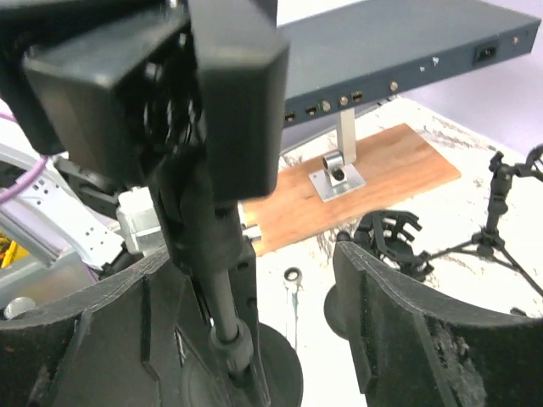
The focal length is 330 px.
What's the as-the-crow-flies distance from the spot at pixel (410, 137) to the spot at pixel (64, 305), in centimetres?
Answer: About 80.1 cm.
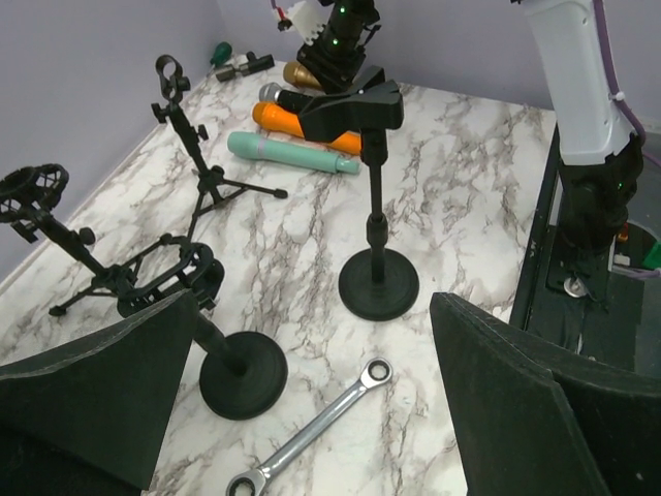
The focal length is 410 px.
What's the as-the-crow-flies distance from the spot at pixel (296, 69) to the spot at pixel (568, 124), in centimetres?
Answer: About 52.1 cm.
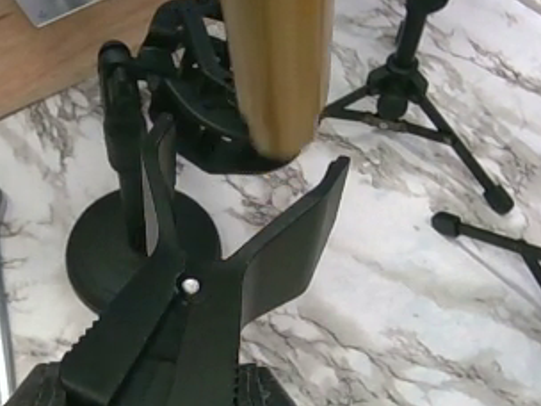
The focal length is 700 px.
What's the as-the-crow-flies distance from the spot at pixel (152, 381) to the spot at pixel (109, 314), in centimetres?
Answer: About 1.9 cm.
